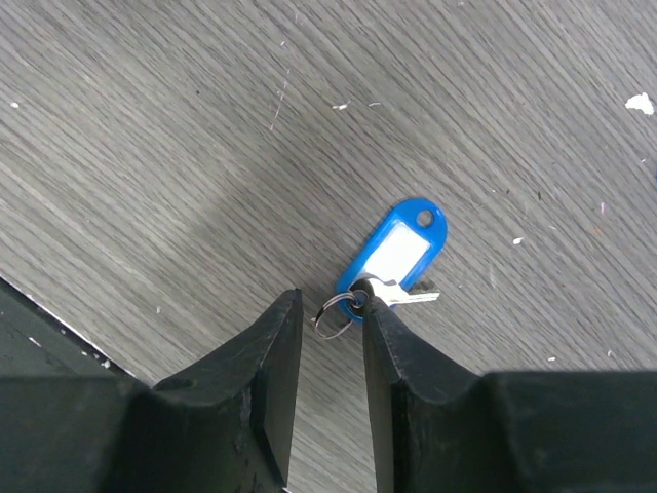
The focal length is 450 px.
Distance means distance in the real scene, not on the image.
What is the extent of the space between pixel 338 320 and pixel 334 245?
0.089ft

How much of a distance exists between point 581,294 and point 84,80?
0.185m

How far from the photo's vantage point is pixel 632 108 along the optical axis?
152mm

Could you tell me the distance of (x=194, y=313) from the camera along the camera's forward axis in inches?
6.04

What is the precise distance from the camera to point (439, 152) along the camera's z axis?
15.0 cm

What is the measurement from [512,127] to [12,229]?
16.8 centimetres

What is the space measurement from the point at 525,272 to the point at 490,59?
2.96 inches

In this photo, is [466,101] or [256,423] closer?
[256,423]

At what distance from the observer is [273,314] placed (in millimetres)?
122

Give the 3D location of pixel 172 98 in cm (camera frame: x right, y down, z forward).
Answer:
(-4.9, -4.6, 14.0)

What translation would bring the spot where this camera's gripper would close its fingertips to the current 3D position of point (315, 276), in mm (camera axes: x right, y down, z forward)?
(-5, -9, 5)

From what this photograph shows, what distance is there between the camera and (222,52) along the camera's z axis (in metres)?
0.139

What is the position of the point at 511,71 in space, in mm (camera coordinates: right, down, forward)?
(61, -58, 146)

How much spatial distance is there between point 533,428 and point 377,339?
7.4cm

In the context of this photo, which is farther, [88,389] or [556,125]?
[556,125]

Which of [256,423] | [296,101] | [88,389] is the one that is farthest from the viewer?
[296,101]

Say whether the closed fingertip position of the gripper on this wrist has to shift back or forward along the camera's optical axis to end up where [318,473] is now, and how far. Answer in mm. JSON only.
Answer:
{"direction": "forward", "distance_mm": 19}

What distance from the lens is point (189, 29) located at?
13.7 cm

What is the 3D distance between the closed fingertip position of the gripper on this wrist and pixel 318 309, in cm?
0.9

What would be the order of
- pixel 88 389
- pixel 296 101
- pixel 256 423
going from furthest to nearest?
1. pixel 296 101
2. pixel 256 423
3. pixel 88 389

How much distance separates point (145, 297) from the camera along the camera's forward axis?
0.496ft

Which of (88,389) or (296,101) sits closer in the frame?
(88,389)

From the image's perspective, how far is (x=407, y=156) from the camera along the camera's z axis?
149 millimetres

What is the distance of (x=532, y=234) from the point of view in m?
0.157

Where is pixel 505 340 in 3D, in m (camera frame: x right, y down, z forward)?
(0.067, 0.035, 0.164)

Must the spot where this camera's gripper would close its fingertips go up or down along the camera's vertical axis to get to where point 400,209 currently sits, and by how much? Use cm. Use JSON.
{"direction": "up", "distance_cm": 3.3}
